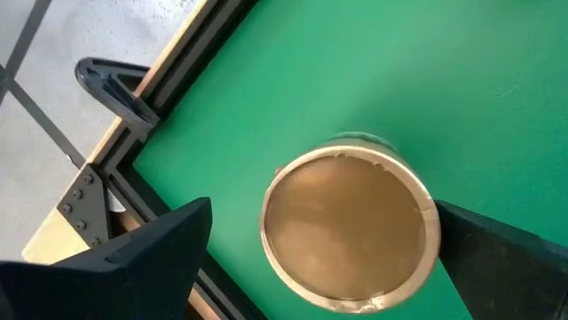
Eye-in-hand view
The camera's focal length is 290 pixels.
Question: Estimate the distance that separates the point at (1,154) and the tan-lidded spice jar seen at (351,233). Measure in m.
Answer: 2.198 metres

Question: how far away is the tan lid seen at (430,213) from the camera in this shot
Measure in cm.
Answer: 8.6 centimetres

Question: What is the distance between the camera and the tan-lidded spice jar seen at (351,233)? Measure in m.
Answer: 0.093 metres

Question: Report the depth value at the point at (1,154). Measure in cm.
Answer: 158.7 centimetres

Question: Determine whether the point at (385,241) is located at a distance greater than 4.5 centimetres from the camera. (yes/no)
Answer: Yes

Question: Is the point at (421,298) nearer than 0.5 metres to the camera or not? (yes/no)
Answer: Yes

